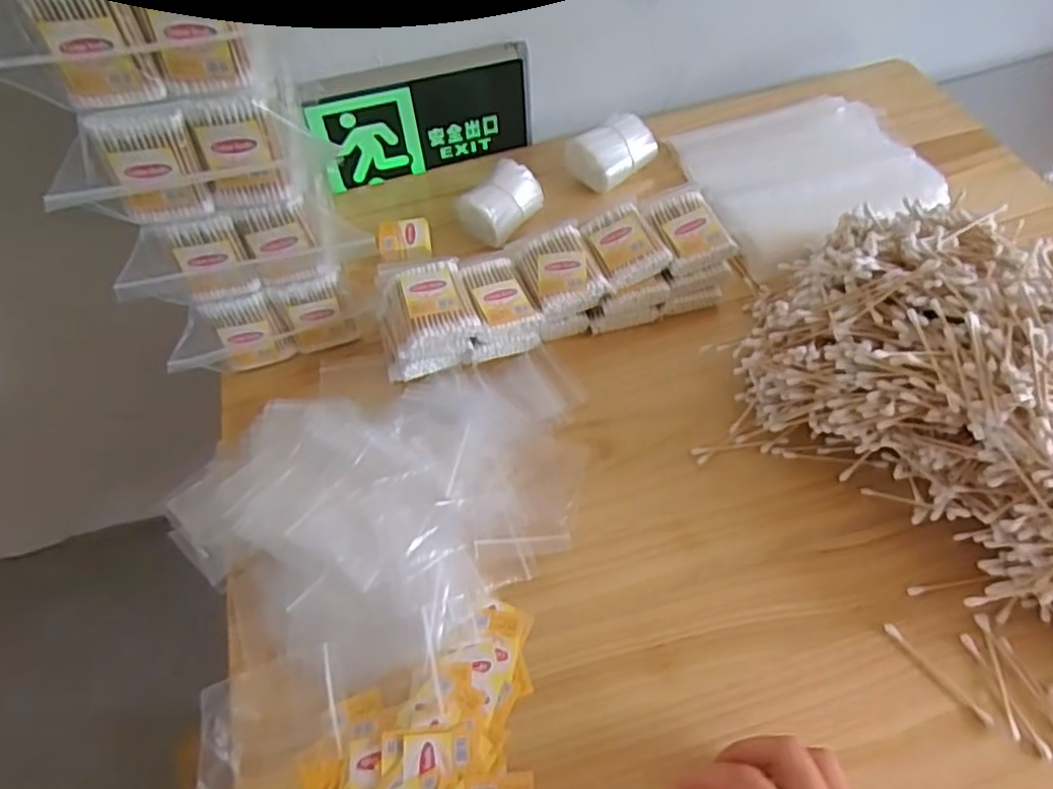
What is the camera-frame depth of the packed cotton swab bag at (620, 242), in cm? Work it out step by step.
Edge pixels: (608, 210), (645, 280)
Actual span across the view ≈ 6.6 cm
Span in pixels = √((645 - 608)² + (280 - 210)²) = 79 px
Focal length ≈ 700 px
Distance = focal length × actual span / span in pixels = 700 × 6.6 / 79 = 58.5 cm
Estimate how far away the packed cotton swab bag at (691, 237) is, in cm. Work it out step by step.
Edge pixels: (674, 191), (707, 269)
Actual span across the view ≈ 7.1 cm
Span in pixels = √((707 - 674)² + (269 - 191)²) = 85 px
Distance = focal length × actual span / span in pixels = 700 × 7.1 / 85 = 58.5 cm
